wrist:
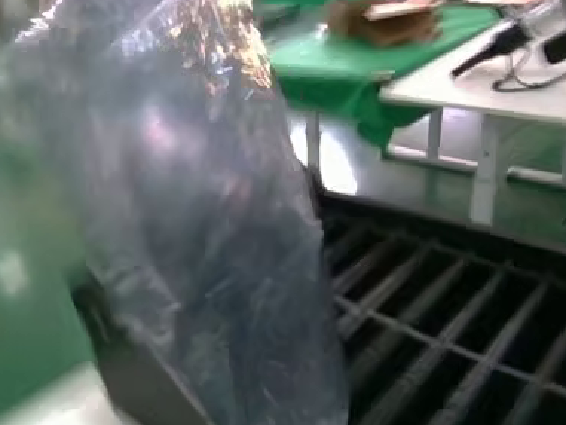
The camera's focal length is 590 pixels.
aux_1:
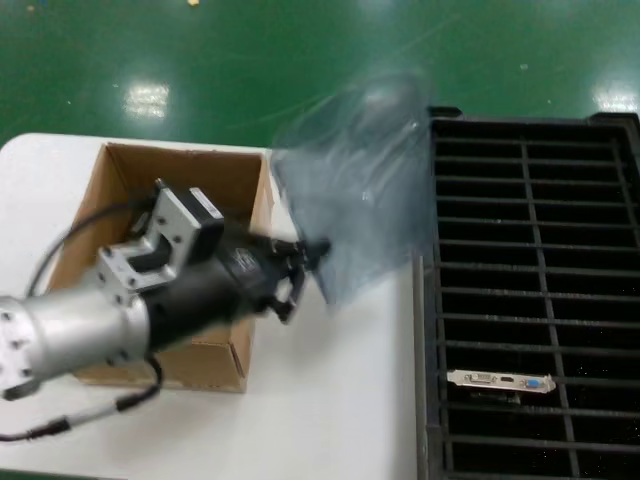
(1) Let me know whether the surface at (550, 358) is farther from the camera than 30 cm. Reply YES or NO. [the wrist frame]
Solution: YES
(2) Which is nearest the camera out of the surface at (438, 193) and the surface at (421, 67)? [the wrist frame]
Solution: The surface at (421, 67) is nearer the lens.
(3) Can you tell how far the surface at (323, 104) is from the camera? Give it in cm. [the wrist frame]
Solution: The camera is 177.6 cm from the surface at (323, 104).
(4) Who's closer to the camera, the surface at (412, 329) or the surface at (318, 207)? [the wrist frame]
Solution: Going with the surface at (412, 329).
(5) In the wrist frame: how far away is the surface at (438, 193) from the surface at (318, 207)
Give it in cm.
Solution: Estimated: 175.5 cm.
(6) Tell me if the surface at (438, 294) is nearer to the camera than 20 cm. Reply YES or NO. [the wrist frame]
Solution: NO
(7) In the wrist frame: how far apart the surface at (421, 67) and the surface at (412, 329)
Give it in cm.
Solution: About 138.9 cm.
